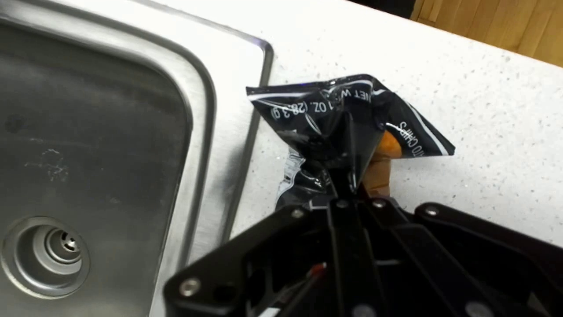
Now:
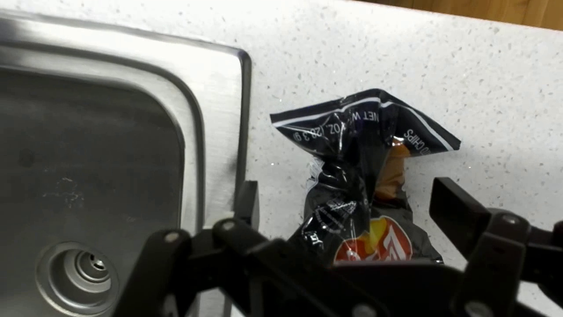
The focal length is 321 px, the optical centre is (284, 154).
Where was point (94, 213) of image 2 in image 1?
[76, 190]
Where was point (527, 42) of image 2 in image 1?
[533, 74]
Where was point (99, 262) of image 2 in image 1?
[71, 243]
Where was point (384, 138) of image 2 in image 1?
moved
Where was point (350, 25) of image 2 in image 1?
[373, 33]
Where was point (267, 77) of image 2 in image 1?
[287, 71]
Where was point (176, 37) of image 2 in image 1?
[202, 18]
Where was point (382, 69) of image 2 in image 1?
[398, 80]
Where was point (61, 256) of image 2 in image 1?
[32, 231]
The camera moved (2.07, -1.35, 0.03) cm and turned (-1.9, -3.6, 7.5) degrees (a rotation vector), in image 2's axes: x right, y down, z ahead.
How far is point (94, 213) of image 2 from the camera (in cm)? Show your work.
Match in image 1: (76, 190)
Lens distortion: small
With the camera's turn undone = (76, 190) rotated by (1.9, 3.6, -7.5) degrees = (110, 203)
Disparity in x = 110 - 94 = 16 px
Pixels from centre = 110 - 284 = -174 px
Depth = (focal length * move right - pixels from centre * move ahead) / disparity = (321 * 2.07 - (-174) * 0.03) / 16 = (664.47 - (-5.22)) / 16 = 669.69 / 16 = 41.9 cm
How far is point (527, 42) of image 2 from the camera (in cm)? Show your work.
Match in image 1: (533, 74)
Lens distortion: small
With the camera's turn undone = (533, 74) rotated by (1.9, 3.6, -7.5) degrees = (556, 23)
Disparity in x = 556 - 527 = 29 px
Pixels from centre = 556 - 284 = 272 px
Depth = (focal length * move right - pixels from centre * move ahead) / disparity = (321 * 2.07 - 272 * 0.03) / 29 = (664.47 - 8.16) / 29 = 656.31 / 29 = 22.6 cm
